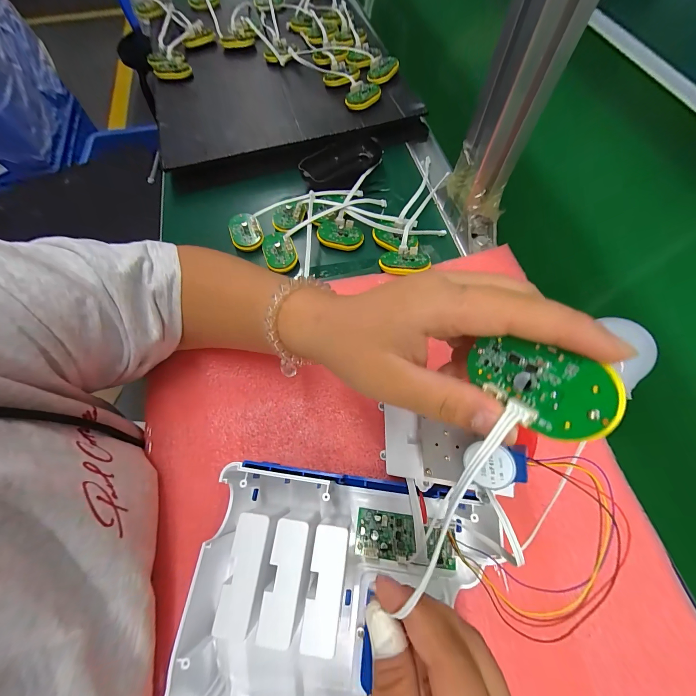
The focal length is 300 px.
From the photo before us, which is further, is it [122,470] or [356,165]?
[356,165]

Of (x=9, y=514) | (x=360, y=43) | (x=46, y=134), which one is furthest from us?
(x=46, y=134)

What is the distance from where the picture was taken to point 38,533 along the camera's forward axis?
0.160 metres

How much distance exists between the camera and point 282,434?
0.264 metres

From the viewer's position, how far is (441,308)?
116 millimetres

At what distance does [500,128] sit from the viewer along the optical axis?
0.840 feet

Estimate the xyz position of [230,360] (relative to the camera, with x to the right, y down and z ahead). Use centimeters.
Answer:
(-11.5, 1.2, 29.4)

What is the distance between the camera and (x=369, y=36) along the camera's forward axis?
1.550 feet

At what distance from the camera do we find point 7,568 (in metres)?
0.140

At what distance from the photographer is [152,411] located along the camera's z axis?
0.277 metres

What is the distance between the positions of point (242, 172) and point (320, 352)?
1.170 feet

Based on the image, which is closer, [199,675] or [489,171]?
[199,675]

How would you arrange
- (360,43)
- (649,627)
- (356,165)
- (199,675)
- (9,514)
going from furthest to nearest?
(360,43) > (356,165) > (649,627) > (199,675) > (9,514)

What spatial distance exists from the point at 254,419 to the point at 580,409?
0.775 ft

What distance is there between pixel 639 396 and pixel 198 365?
1014 millimetres

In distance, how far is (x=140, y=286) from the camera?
0.219 meters

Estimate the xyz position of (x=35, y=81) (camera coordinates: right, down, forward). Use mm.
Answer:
(-1222, -1042, 1170)

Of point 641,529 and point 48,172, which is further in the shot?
point 48,172

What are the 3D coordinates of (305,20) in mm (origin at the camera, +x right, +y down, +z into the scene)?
(-70, -544, 497)

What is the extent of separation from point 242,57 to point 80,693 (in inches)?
29.45

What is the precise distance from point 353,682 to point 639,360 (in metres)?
0.311

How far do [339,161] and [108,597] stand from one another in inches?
18.79

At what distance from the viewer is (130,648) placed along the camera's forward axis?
6.89 inches
